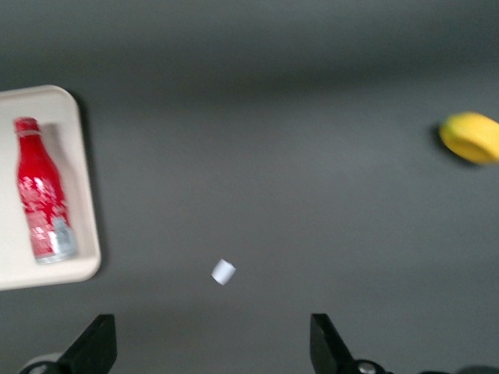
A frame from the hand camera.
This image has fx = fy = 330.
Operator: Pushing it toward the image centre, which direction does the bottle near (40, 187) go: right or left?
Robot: right
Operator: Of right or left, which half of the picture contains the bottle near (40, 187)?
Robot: left
